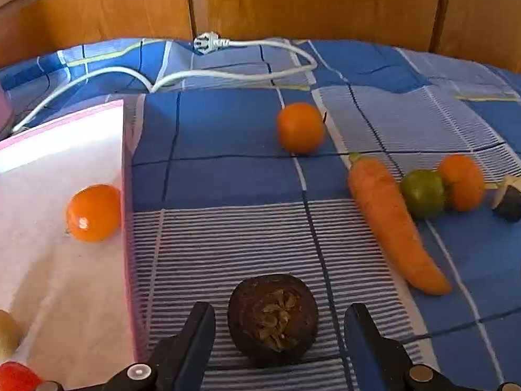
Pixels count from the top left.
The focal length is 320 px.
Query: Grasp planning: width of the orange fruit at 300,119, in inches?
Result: 1.4 inches
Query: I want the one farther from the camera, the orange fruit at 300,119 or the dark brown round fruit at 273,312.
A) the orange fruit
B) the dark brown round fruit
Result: A)
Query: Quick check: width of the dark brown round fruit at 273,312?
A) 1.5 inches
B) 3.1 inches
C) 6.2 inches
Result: A)
